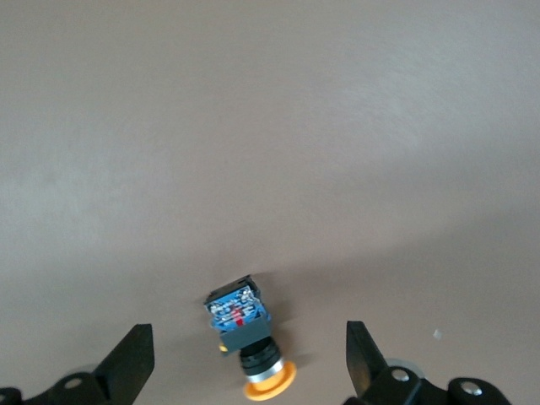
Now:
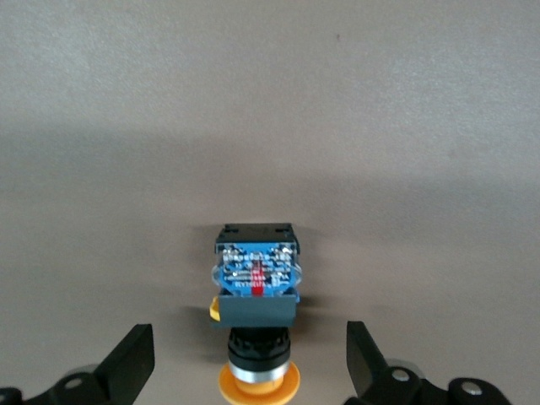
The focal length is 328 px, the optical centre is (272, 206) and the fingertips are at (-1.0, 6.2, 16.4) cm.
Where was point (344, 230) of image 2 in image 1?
[283, 264]
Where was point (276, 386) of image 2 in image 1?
[280, 378]
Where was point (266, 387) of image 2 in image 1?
[273, 381]
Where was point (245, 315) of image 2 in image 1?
[240, 340]
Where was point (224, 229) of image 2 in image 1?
[210, 295]
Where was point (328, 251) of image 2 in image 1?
[280, 280]
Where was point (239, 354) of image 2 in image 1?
[247, 367]
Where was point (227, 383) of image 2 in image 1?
[250, 389]
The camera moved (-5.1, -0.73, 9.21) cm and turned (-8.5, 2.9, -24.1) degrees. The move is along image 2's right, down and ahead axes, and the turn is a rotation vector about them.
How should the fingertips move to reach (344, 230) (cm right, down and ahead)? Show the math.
Same point in image 1: (283, 264)
Lens distortion: small
With the camera's turn undone = (283, 264) rotated by (8.5, -2.9, 24.1) degrees = (253, 212)
Disparity in x = 253 − 344 = -91 px
Pixels from centre = 253 − 272 = -19 px
Depth = (focal length × move right − pixels from centre × move ahead) ÷ disparity = (328 × (-5.1) − (-19) × 9.21) ÷ (-91) = (-1672.8 − (-174.99)) ÷ (-91) = -1497.81 ÷ (-91) = 16.5 cm
Right of the camera = (x − centre x) × depth ÷ focal length = (344 − 272) × 16.5 ÷ 328 = 3.6 cm
Down from the camera = (y − centre y) × depth ÷ focal length = (230 − 206) × 16.5 ÷ 328 = 1.2 cm
From the fingertips = (right, down, depth) − fingertips = (3.6, 1.2, 16.5) − (-1.0, 6.2, 16.4) = (4.6, -5.0, 0.1) cm
Between the fingers? no
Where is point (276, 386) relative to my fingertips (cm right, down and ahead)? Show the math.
Same point in image 1: (280, 378)
Lens distortion: small
With the camera's turn undone = (280, 378) rotated by (8.5, -2.9, 24.1) degrees = (207, 308)
Disparity in y = 308 − 386 = -78 px
Pixels from centre = 308 − 206 = 102 px
Depth = (focal length × move down − pixels from centre × move ahead) ÷ disparity = (328 × (-0.73) − 102 × 9.21) ÷ (-78) = (-239.44 − 939.42) ÷ (-78) = -1178.86 ÷ (-78) = 15.1 cm
Right of the camera = (x − centre x) × depth ÷ focal length = (276 − 272) × 15.1 ÷ 328 = 0.2 cm
Down from the camera = (y − centre y) × depth ÷ focal length = (386 − 206) × 15.1 ÷ 328 = 8.3 cm
From the fingertips = (right, down, depth) − fingertips = (0.2, 8.3, 15.1) − (-1.0, 6.2, 16.4) = (1.2, 2.1, -1.3) cm
Between the fingers? no
